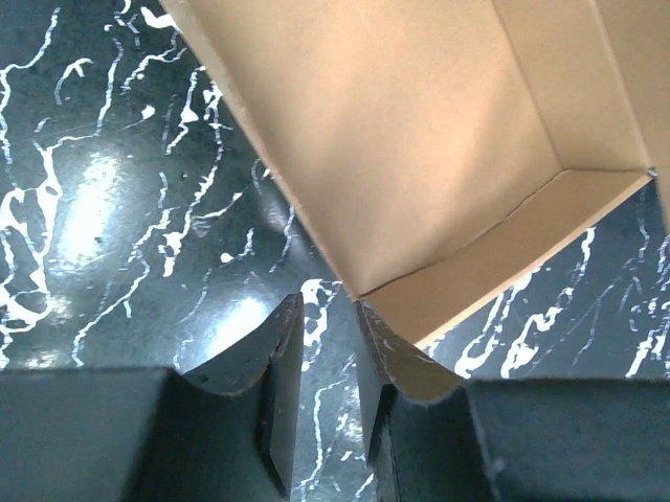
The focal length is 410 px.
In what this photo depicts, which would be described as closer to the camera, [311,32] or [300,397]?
[311,32]

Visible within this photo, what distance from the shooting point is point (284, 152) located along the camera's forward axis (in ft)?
0.790

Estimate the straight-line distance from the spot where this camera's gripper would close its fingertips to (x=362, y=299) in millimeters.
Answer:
120

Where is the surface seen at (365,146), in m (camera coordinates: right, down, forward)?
(0.018, -0.066, 0.251)

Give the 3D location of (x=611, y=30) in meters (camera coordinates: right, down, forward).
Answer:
(0.138, -0.112, 0.202)

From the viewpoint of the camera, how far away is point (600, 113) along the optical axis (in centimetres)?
23.5

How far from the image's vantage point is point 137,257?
23.1 centimetres

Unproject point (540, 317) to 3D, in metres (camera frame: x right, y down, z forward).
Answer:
(0.155, 0.048, 0.309)

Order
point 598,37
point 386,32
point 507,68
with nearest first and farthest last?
point 598,37 < point 386,32 < point 507,68

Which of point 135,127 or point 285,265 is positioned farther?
point 285,265

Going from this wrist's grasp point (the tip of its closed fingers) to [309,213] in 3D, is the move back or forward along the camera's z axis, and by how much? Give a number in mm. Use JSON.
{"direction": "forward", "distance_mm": 102}

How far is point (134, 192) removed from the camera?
0.224 meters

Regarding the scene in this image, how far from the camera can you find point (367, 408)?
10.6cm

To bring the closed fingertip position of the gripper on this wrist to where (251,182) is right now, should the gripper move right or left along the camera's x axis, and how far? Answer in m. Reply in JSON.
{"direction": "left", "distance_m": 0.048}

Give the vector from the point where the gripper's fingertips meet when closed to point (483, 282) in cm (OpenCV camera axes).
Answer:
(8.5, -0.3, 8.1)

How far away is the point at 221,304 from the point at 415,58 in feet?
0.628

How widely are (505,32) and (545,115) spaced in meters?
0.060

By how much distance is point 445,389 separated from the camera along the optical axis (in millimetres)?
71

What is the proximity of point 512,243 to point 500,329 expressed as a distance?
83mm

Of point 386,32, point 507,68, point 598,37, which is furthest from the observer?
point 507,68

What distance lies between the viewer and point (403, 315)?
23.4 cm

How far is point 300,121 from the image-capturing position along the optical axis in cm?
24.0

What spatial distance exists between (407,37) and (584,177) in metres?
0.144

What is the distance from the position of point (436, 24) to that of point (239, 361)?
0.244 metres

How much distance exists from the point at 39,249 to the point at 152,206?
63 mm

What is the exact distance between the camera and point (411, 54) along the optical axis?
0.248 meters

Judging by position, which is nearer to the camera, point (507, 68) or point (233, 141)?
point (233, 141)
